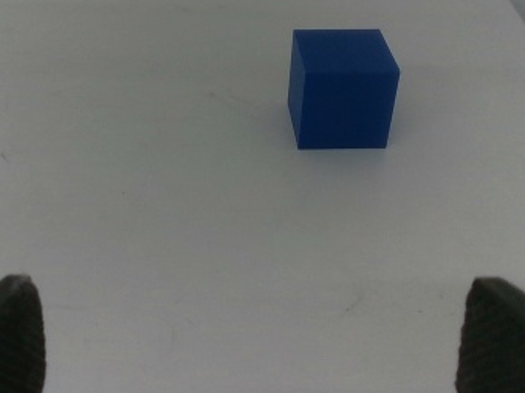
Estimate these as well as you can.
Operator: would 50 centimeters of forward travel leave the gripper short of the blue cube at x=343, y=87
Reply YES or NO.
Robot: NO
